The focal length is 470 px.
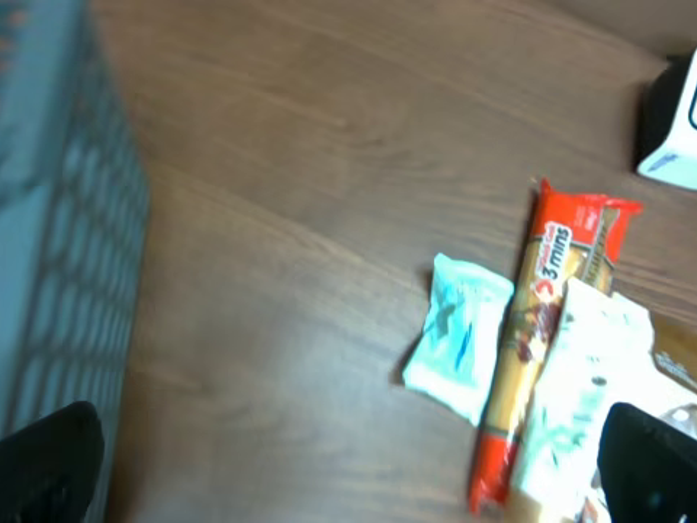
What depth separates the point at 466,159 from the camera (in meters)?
0.48

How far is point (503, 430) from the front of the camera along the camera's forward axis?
0.39 m

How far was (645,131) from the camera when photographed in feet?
1.66

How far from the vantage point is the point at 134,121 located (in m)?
0.44

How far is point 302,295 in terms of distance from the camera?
0.43 metres

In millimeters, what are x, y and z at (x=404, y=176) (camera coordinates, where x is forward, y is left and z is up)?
(470, -55, 84)

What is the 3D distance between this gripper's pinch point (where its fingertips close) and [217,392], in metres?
0.33

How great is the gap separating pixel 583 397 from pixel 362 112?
32.9 centimetres

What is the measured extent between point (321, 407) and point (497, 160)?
0.30m

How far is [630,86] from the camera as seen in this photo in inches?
21.25

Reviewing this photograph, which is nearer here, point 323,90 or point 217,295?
point 217,295

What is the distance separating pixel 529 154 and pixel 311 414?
0.34m

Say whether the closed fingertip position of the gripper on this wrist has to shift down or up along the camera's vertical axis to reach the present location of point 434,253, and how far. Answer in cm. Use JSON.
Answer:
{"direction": "up", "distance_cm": 4.2}

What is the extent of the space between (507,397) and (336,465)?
15.6cm

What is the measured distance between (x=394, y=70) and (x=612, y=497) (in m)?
0.48

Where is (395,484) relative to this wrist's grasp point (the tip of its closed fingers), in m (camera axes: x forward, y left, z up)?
(0.302, -0.042, -0.155)

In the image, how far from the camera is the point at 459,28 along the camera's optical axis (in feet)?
1.73

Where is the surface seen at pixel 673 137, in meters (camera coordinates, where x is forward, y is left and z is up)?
(0.457, -0.314, 0.120)

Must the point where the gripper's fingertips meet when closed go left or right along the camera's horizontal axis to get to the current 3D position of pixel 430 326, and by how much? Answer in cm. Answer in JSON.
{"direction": "right", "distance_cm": 7.7}

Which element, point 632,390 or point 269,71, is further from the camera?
point 269,71

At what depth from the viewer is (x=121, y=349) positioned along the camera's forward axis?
361mm

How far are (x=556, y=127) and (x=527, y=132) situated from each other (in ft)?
0.12

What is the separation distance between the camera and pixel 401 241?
45.2cm

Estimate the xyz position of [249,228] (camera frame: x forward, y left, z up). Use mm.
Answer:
(434, 92, 30)

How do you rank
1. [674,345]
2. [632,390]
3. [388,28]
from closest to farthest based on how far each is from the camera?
[632,390] < [674,345] < [388,28]

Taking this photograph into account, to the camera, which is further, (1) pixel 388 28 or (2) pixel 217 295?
(1) pixel 388 28

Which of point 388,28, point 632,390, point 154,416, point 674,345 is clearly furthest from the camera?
point 388,28
